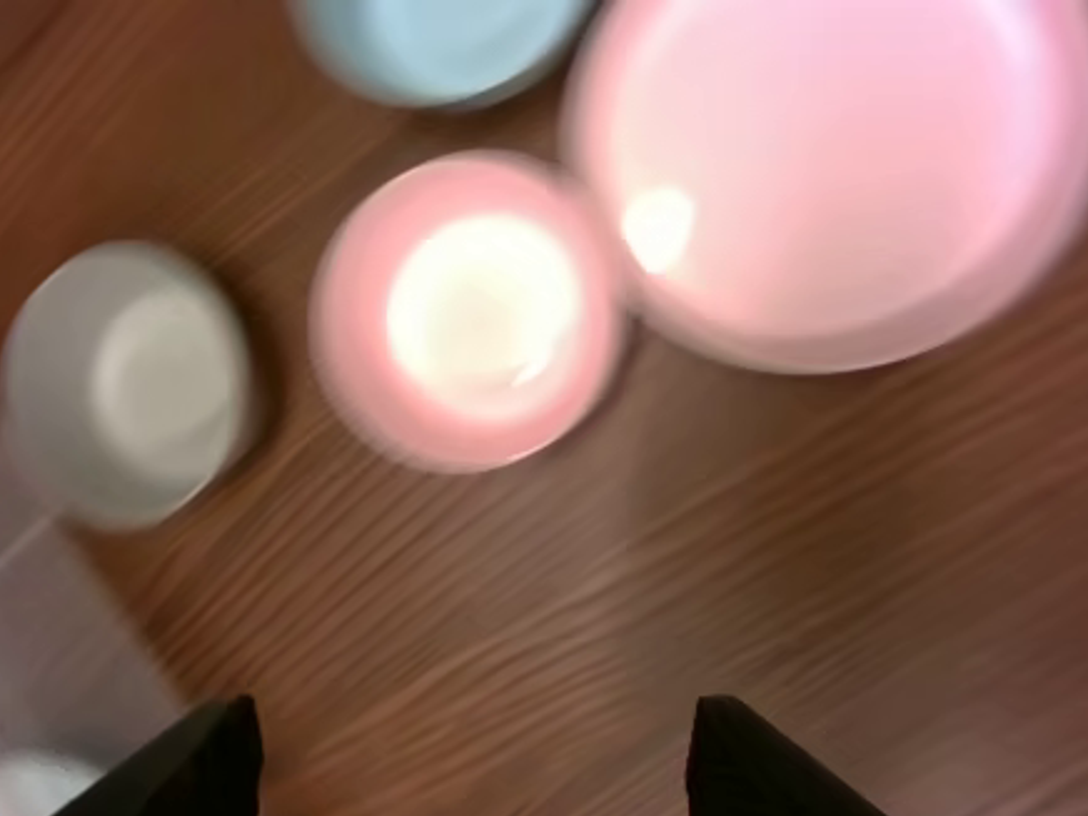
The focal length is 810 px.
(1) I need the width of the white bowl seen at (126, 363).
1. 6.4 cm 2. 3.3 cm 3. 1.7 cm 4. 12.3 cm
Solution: 4. 12.3 cm
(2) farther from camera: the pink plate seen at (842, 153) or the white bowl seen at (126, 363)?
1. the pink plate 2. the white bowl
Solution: 2. the white bowl
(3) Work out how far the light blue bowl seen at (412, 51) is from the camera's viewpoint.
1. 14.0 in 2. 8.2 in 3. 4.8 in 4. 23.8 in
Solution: 1. 14.0 in
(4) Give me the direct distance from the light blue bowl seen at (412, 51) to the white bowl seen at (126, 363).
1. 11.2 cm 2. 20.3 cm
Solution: 2. 20.3 cm
